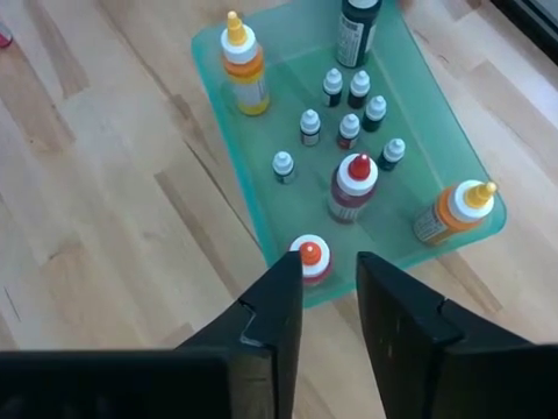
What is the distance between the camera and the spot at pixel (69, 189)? About 14.9 inches
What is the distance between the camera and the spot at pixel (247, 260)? About 13.7 inches
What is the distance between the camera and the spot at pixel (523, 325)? About 12.4 inches
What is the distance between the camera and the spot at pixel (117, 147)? About 15.2 inches
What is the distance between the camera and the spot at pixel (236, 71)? About 12.3 inches
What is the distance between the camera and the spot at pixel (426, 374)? About 2.6 inches
